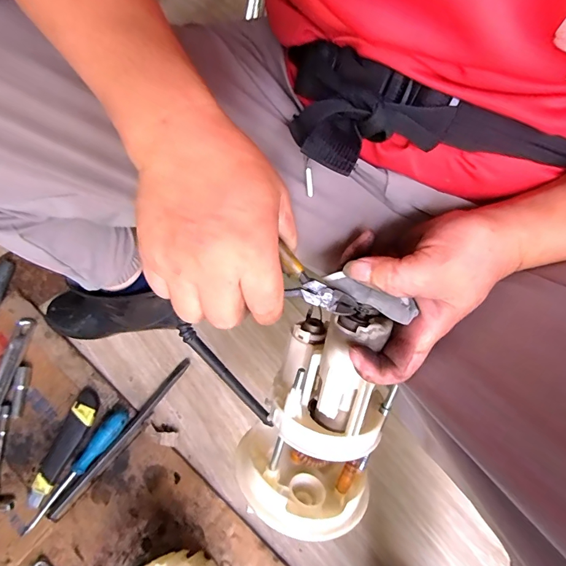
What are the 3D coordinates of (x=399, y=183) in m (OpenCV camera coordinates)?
(0.084, -0.071, 0.284)

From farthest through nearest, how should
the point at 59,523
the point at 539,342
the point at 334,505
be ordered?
the point at 59,523, the point at 334,505, the point at 539,342

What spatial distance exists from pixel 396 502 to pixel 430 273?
0.448 meters

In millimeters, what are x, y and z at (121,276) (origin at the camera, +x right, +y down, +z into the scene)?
(-210, -8, 516)

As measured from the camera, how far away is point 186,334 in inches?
10.59

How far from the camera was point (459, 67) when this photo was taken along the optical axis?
0.716 feet

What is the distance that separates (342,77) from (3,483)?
0.691 meters

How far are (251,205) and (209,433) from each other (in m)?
0.486

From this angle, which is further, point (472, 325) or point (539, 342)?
point (472, 325)

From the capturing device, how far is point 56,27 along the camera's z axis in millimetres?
225

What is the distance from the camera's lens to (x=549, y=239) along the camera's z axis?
0.245 m

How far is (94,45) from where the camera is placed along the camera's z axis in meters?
0.217

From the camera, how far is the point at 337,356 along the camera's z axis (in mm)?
269

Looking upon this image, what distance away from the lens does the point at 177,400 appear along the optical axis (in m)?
0.623

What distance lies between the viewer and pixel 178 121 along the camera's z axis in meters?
0.214

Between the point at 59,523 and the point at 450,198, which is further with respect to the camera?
the point at 59,523

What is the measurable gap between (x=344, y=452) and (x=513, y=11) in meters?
0.275

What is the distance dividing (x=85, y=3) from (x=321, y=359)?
258 millimetres

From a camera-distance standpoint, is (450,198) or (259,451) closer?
(450,198)

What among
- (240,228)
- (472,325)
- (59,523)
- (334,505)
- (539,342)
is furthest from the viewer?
(59,523)

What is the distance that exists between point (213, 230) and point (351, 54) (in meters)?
0.162

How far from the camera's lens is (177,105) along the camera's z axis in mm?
214

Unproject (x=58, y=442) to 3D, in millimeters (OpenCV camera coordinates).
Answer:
(-335, 239, 593)
